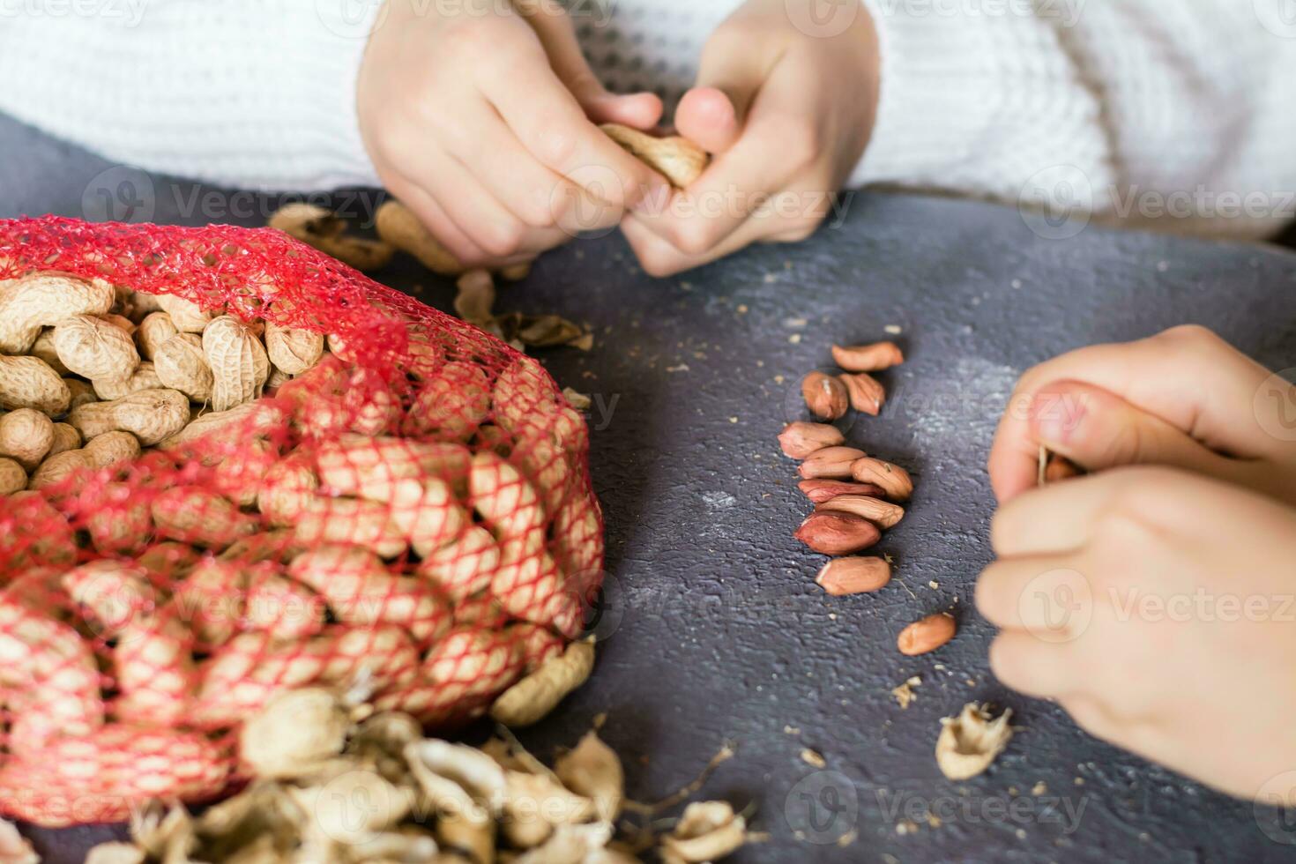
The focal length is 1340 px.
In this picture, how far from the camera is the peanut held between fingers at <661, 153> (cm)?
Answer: 39.2 centimetres
